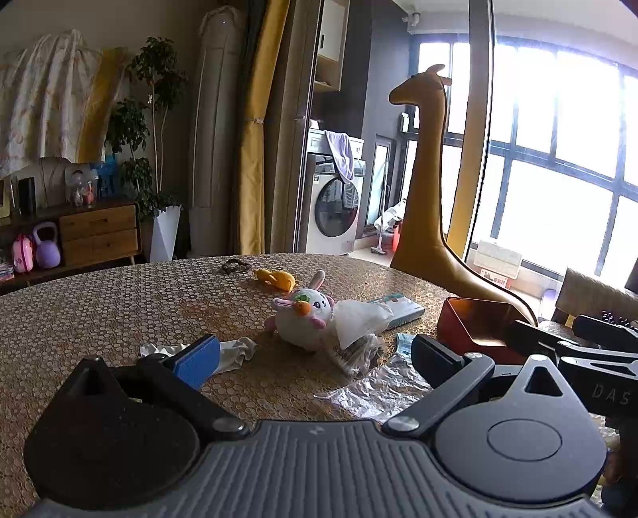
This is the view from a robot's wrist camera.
Roughly how far is the crumpled white bag @ column 359, row 319 from the small yellow toy @ column 277, row 279 in the actual scene?
Answer:
29.2 cm
Please tell me the depth of the red box @ column 475, row 323 as seen from the camera.
Answer:
56.7 cm
Say how far the round bench @ column 100, row 303 is from the white sock @ column 235, row 355.
Answer:
34.8 cm
What is the depth value of the spot at pixel column 325, row 379?
Answer:
41.4 cm
What is the depth value of the crumpled white bag @ column 359, row 319?
Answer:
42.3 cm
Say the depth of the white sock @ column 235, row 355.
Answer:
42.2 cm
From this vantage point, how far off is the round bench @ column 100, row 303?
Answer:
50.5 cm
Distance from camera: which is greater, the small yellow toy @ column 277, row 279 or the bunny plush @ column 303, row 315?
Answer:
the small yellow toy
